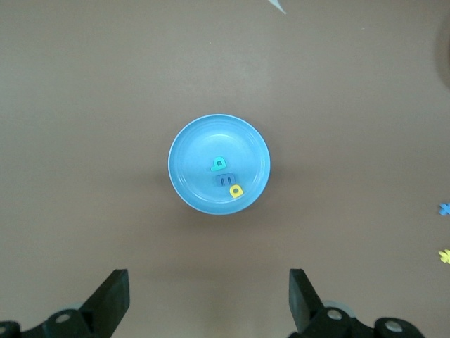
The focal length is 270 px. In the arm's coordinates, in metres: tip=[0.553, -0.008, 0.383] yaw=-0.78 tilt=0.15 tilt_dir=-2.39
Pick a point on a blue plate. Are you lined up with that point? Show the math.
Blue plate: at (219, 158)
Where the gripper would land: (223, 158)
Error right in the picture ≈ -0.006 m
Error up in the picture ≈ 0.001 m
Picture right, in the arm's axes = (cos(yaw), sin(yaw)) = (cos(-0.78), sin(-0.78)) = (0.711, -0.703)
Picture up, in the arm's axes = (-sin(yaw), cos(yaw)) = (0.703, 0.711)
Move = error right · picture right + error up · picture up = -0.006 · (0.711, -0.703) + 0.001 · (0.703, 0.711) = (-0.004, 0.005) m
New position = tip + move = (0.553, -0.008) + (-0.004, 0.005) = (0.549, -0.003) m
Length of the move = √((-0.004)² + 0.005²) = 0.006 m
Lined up (within 0.02 m)? 0.006 < 0.02, so yes
